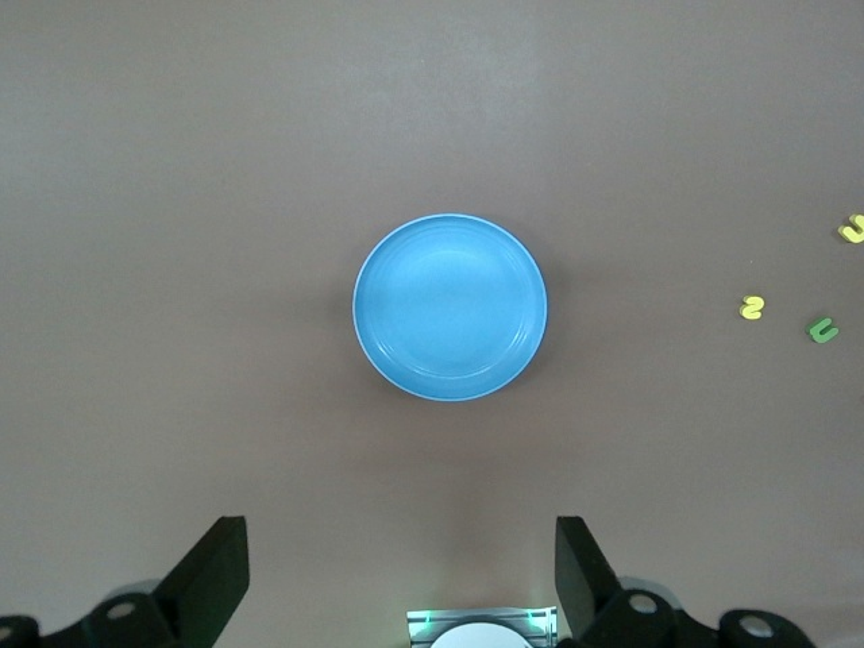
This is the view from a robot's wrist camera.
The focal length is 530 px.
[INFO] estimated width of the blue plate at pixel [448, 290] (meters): 0.195
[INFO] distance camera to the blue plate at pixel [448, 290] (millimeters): 544
